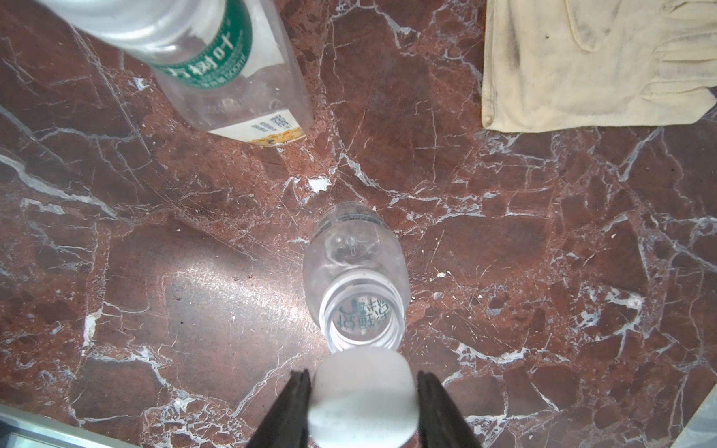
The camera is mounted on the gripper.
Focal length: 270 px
- Of point (237, 211) and point (529, 345), which sits deeper in the scene?
= point (529, 345)
